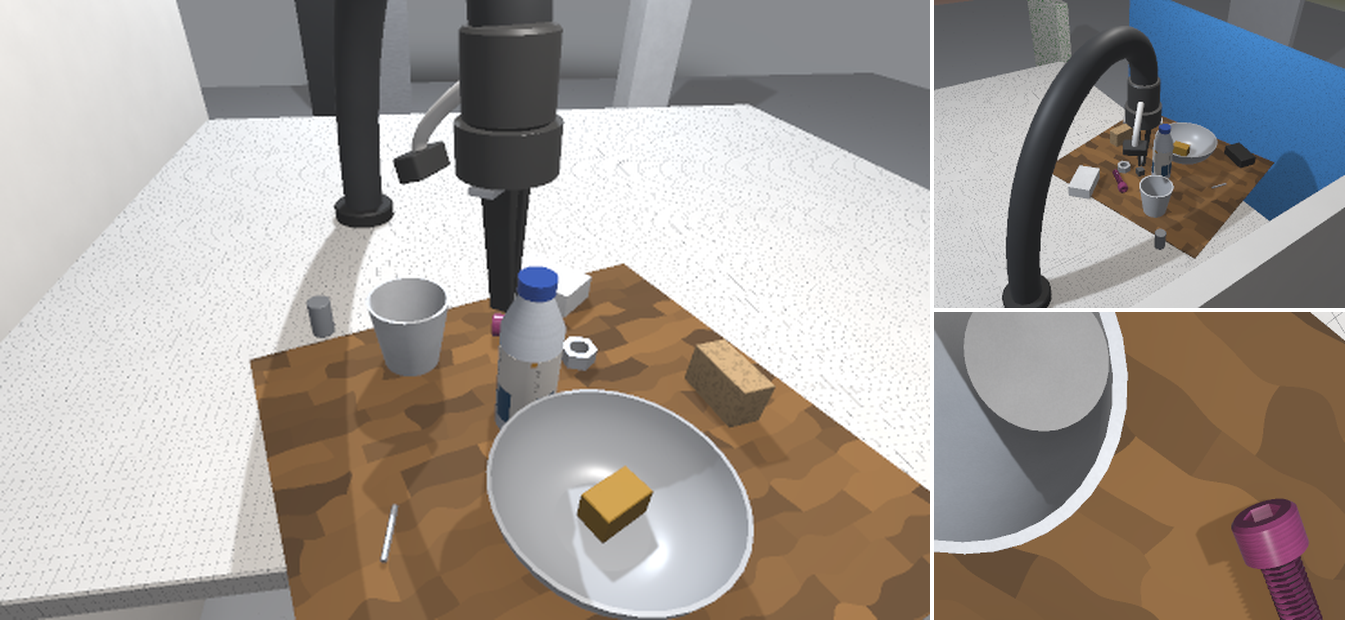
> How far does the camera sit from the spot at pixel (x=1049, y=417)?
Roughly 7.0 inches.
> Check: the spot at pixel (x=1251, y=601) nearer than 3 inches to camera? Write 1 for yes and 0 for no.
0
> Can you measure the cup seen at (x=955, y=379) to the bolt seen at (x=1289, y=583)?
5.3 inches
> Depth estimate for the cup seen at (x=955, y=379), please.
Looks like 6.7 inches.
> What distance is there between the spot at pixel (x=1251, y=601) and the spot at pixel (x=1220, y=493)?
Around 1.9 inches.
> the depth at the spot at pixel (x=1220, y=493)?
The spot at pixel (x=1220, y=493) sits about 7.2 inches away.
